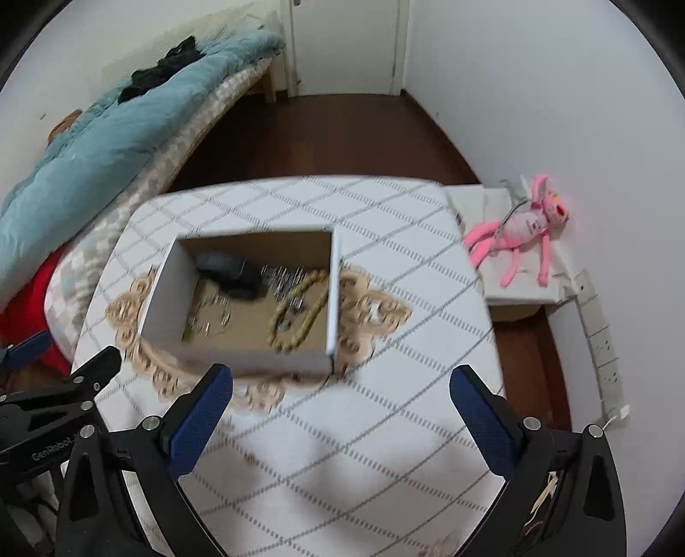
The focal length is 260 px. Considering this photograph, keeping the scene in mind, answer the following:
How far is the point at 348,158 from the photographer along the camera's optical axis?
47.44 inches

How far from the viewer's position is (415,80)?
143.9cm

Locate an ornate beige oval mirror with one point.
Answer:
(367,309)

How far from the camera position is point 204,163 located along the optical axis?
122.9 cm

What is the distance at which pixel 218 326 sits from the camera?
26.7 centimetres

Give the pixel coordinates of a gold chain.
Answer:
(299, 309)

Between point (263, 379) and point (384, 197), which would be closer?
point (263, 379)

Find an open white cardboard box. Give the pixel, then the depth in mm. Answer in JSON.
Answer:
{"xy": [253, 362], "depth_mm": 213}

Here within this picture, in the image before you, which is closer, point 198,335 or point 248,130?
point 198,335

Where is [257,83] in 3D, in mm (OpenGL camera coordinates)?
(-663, 1665, -1556)

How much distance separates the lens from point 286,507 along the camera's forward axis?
176mm

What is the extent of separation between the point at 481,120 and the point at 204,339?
4.117ft

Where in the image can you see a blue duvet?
[107, 137]

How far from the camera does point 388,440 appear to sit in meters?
0.211

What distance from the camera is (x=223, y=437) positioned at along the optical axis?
0.209 meters

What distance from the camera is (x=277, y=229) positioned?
0.800 feet

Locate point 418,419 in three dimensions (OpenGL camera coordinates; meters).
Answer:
(0.074, -0.120, -0.220)

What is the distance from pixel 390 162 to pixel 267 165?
615 mm

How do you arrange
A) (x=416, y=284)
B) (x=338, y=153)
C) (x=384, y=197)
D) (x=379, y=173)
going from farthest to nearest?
(x=338, y=153) > (x=379, y=173) > (x=384, y=197) > (x=416, y=284)

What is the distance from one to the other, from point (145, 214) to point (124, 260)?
106 mm

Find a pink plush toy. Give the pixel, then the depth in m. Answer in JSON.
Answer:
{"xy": [518, 226], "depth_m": 0.606}

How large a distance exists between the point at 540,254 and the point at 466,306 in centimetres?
56.4
